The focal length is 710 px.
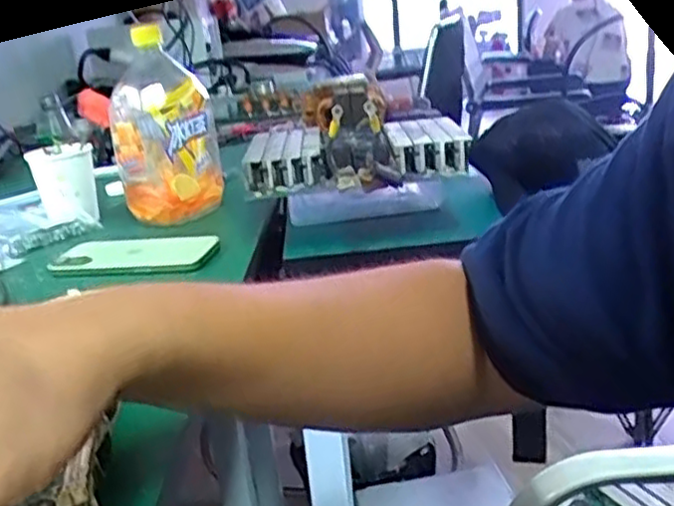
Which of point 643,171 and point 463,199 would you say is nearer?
point 643,171

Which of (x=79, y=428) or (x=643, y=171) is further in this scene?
(x=643, y=171)

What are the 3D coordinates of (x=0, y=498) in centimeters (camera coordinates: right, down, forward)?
(-10.1, 7.4, 21.4)

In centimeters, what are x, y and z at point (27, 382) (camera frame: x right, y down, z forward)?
(-9.7, 4.1, 22.2)

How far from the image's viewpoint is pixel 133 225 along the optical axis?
0.738 m

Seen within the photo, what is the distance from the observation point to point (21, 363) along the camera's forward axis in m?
0.223

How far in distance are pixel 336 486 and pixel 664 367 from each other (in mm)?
547

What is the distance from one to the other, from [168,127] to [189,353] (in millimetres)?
492

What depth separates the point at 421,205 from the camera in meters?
0.794

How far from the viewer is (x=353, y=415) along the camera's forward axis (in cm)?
35.2

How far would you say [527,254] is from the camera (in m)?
0.352

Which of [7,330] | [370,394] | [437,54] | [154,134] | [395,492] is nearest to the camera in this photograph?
[7,330]

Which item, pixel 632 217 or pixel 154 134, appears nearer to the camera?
pixel 632 217

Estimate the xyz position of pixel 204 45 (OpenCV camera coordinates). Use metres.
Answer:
(-0.411, -0.644, 2.204)

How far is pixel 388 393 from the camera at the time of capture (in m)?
0.355

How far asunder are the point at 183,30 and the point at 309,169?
155.0 cm

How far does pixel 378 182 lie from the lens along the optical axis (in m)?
0.546

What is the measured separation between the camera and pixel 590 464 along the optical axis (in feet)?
1.909

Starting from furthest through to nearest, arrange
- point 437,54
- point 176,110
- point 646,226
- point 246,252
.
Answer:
1. point 437,54
2. point 176,110
3. point 246,252
4. point 646,226

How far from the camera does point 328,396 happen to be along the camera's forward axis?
1.100 feet

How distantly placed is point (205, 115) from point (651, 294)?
570mm

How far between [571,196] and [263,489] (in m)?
0.920

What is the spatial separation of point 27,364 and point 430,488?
0.948 meters
